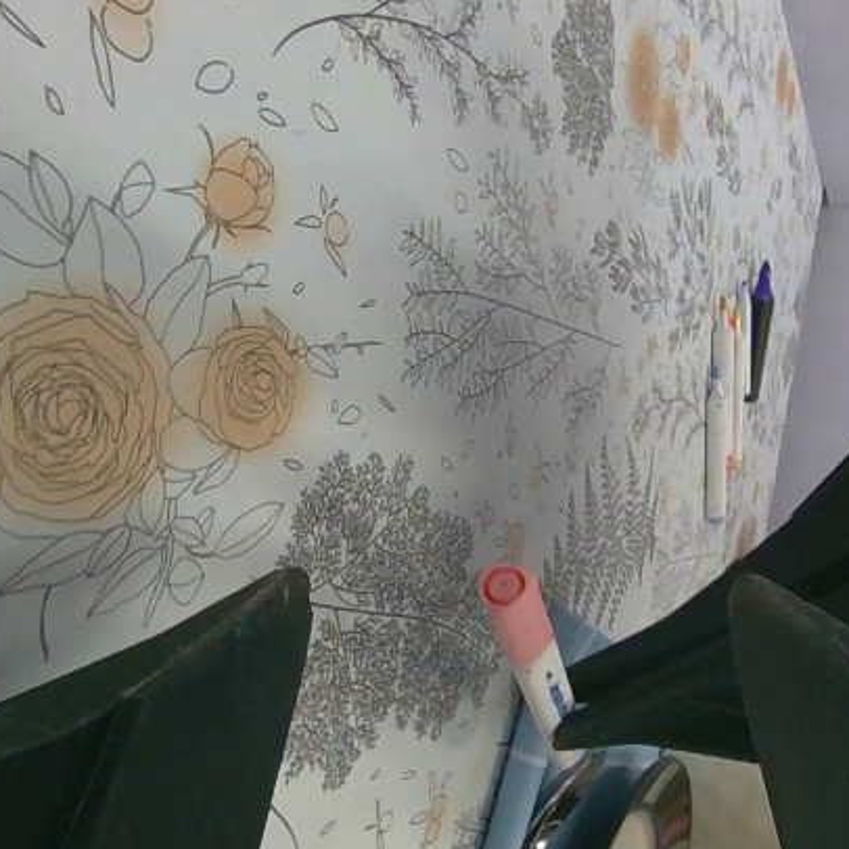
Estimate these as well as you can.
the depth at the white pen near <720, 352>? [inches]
The white pen near <720, 352> sits about 19.8 inches away.

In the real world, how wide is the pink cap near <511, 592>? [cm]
Somewhere near 1.1 centimeters.

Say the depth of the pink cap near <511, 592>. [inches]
Around 6.8 inches.

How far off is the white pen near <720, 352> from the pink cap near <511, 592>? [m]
Somewhere around 0.368 meters.

